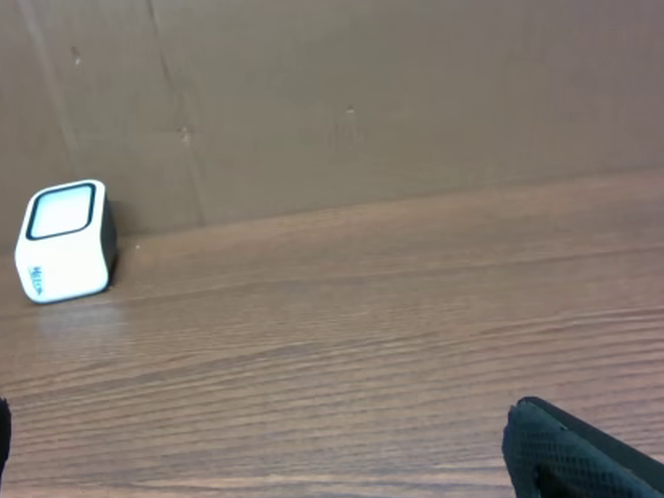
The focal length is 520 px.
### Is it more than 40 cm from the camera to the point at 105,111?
yes

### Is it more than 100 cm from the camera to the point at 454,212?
no

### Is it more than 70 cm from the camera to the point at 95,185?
no

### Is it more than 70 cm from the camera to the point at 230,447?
no

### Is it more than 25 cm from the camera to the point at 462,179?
yes

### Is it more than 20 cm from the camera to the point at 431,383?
yes

